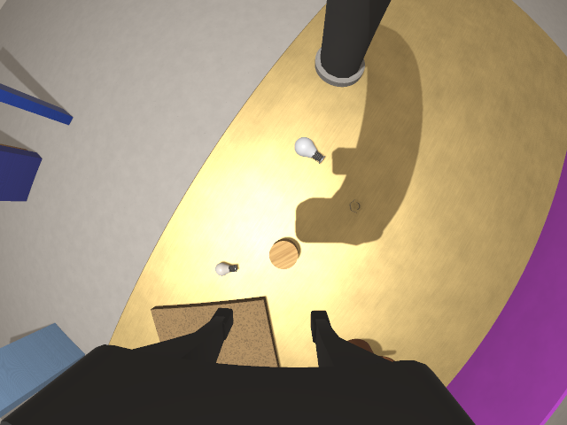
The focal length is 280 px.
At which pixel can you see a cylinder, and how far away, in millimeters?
[283, 253], 425 millimeters

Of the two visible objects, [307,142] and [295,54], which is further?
[295,54]

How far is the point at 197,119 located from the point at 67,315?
4.965 feet

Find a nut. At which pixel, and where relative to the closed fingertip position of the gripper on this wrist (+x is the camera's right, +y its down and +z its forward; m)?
(360,205), offset (0.133, -0.072, 0.290)

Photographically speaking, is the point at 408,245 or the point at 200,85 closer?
the point at 408,245

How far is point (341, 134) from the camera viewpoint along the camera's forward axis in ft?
1.479

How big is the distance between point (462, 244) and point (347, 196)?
0.803 ft

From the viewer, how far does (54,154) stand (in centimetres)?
132.4

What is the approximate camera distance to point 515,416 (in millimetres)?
264

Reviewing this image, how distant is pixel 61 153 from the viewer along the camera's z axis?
4.330 ft

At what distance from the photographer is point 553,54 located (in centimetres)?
41.1

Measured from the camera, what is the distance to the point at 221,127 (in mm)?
1261

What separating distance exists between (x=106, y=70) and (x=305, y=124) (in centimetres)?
158.2

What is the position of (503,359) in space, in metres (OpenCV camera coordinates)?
(0.454, 0.303, 0.382)

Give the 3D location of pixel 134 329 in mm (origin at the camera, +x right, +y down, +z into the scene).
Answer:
(-309, 243, 478)

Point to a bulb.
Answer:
(225,269)

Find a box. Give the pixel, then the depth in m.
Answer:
(244, 334), 0.443 m

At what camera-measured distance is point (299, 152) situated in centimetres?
43.1

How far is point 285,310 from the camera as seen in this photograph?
0.460 metres

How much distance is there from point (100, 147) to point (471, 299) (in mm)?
1744
